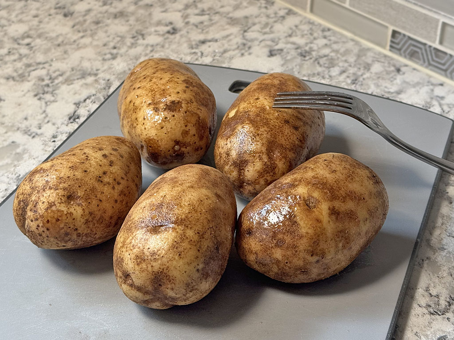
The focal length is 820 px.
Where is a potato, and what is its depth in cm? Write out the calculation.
Position in the image: (313, 220)
Edges: (244, 259), (380, 180)
Size in pixels = √((380 − 244)² + (259 − 180)²) = 157 px
Physical size ≈ 9.8 cm
Distance = focal length × physical size ÷ size in pixels = 820 × 9.8 ÷ 157 = 51.2 cm
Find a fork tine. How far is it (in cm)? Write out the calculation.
Position in the image: (313, 107)
Edges: (273, 105), (350, 110)
Size in pixels = √((350 − 273)² + (110 − 105)²) = 77 px
Physical size ≈ 5.4 cm
Distance = focal length × physical size ÷ size in pixels = 820 × 5.4 ÷ 77 = 57.5 cm
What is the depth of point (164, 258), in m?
0.490
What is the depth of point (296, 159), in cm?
56.8
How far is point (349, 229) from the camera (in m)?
0.509
